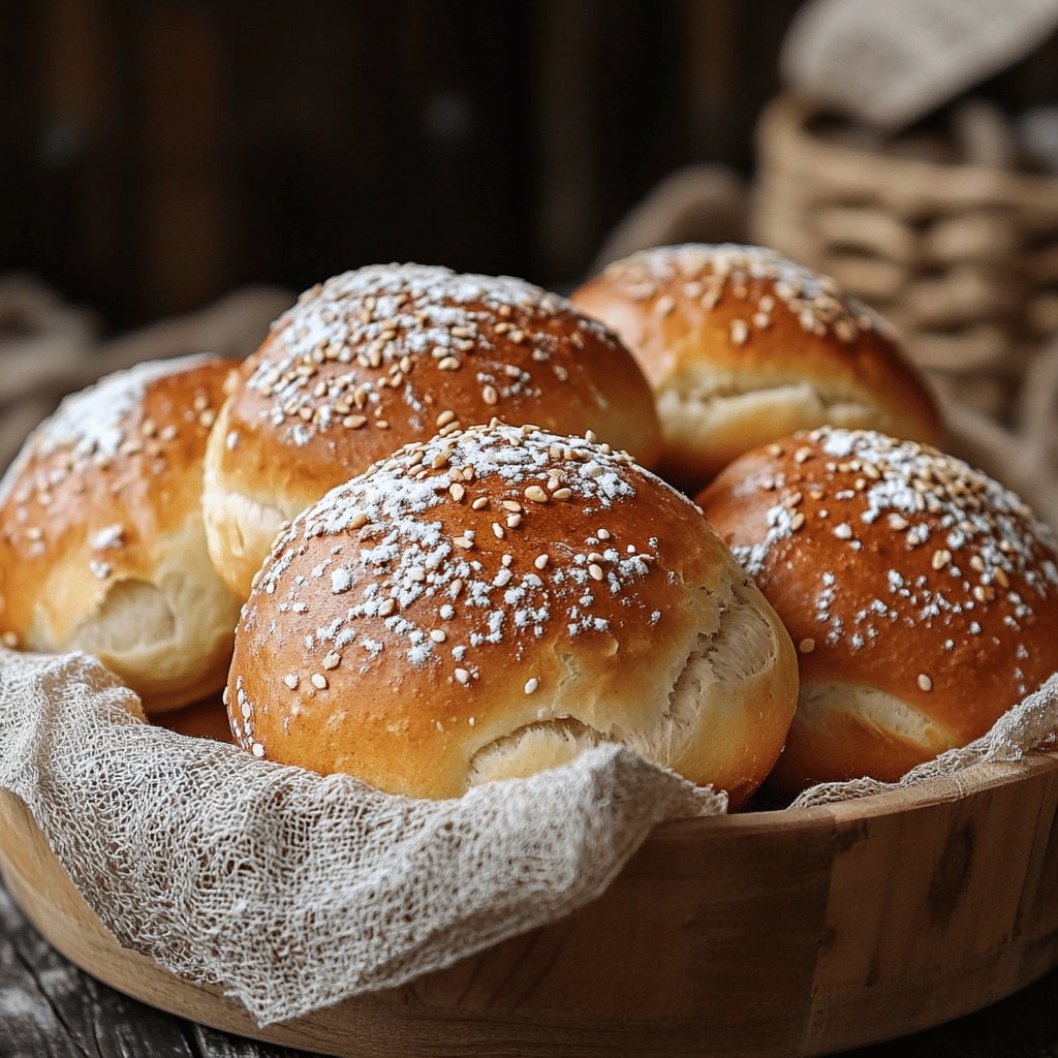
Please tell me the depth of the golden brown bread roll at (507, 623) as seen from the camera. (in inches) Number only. 14.9
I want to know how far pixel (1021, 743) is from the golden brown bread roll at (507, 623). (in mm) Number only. 99
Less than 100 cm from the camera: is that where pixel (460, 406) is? Yes.
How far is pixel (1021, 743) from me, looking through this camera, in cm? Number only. 39.9
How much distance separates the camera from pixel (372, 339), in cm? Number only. 44.7
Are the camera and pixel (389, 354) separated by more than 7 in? Yes.
